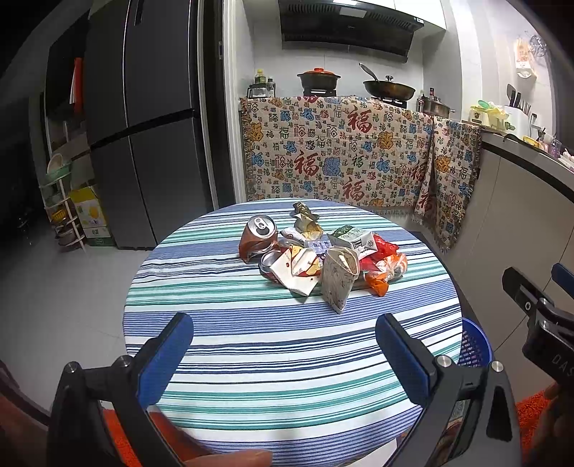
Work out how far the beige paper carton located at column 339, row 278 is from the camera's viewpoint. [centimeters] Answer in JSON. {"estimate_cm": 29.3}
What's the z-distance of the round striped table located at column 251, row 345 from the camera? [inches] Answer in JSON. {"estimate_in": 10.5}
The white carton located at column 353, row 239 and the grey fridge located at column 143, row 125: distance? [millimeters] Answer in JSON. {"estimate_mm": 1108}
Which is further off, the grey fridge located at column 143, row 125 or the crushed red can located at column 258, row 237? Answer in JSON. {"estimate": "grey fridge"}
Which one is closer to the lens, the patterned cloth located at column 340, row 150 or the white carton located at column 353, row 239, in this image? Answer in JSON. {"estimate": "white carton"}
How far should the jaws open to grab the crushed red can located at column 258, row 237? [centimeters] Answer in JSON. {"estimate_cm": 8.2}
